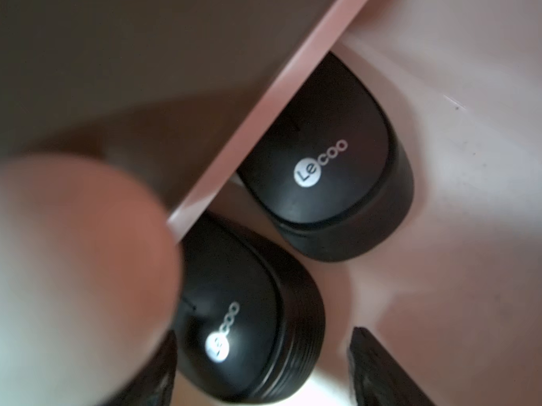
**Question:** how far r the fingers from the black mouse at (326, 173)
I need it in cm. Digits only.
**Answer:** 6.3

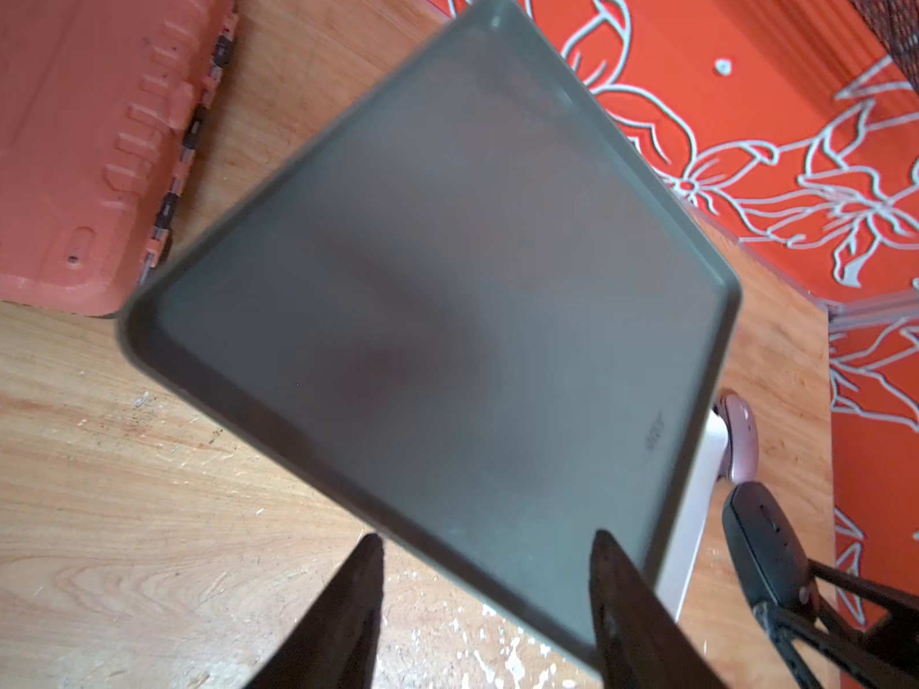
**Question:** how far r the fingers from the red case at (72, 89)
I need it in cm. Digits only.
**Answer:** 32.9

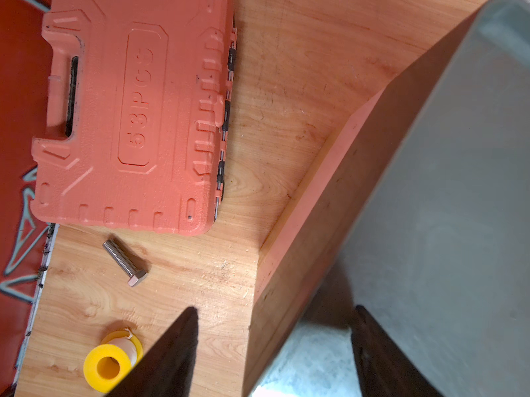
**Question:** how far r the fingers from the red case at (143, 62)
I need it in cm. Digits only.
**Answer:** 26.7

